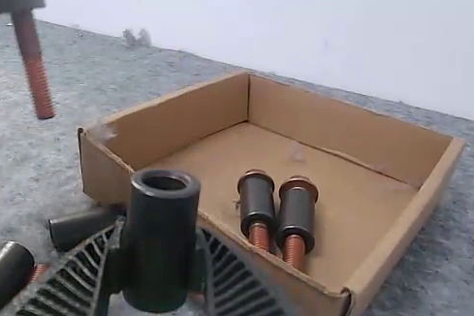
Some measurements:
How wide do my fingers need to spread to hold the black sleeve?
2cm.
Roughly how long would you say the black sleeve is?
[a] 6cm
[b] 4cm
b
depth of the black sleeve
[a] 7cm
[b] 4cm
[c] 10cm
c
